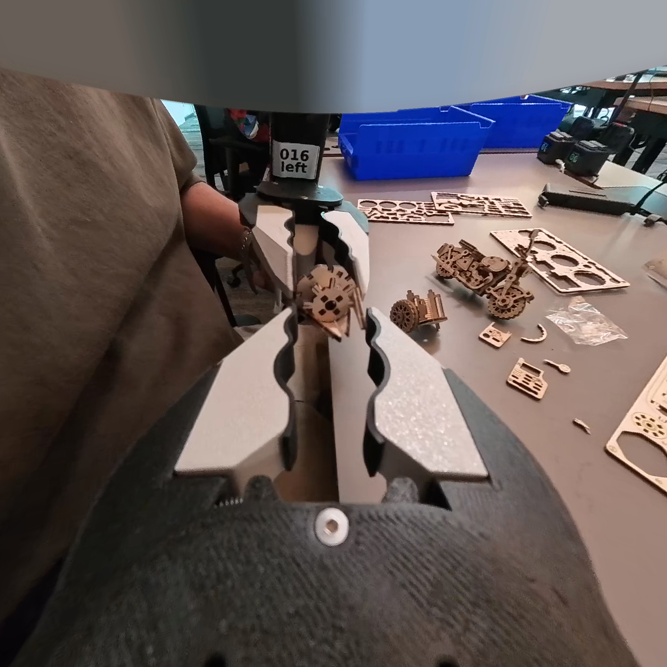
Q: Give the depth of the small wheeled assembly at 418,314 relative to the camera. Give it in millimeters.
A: 276 mm.
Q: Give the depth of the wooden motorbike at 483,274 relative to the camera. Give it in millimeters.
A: 324 mm.
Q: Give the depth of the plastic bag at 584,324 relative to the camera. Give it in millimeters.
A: 297 mm.
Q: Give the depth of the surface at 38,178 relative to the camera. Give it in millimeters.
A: 130 mm.
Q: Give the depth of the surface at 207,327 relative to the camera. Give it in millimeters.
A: 255 mm.
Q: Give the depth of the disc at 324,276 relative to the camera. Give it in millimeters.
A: 138 mm.
